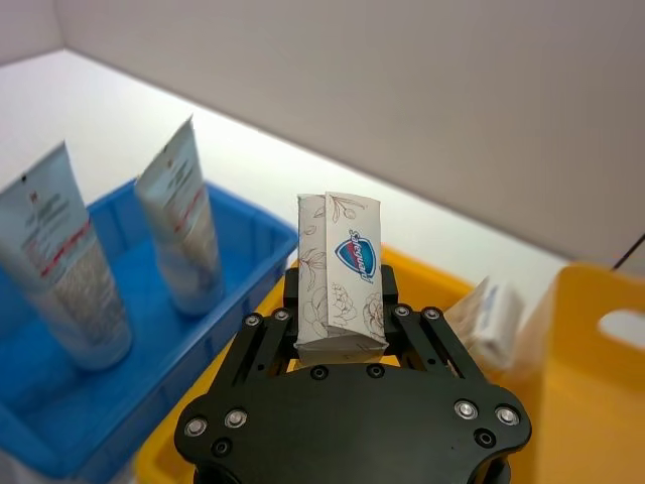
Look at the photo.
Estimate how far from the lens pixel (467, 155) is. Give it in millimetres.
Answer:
~445 millimetres
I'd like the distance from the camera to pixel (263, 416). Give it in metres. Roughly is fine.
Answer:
~0.11 metres
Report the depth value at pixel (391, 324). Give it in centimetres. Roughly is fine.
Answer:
~15 centimetres
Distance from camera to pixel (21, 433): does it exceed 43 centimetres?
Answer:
no
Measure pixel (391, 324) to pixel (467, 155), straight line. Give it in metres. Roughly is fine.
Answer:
~0.35 metres
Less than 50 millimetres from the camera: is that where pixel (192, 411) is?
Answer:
no
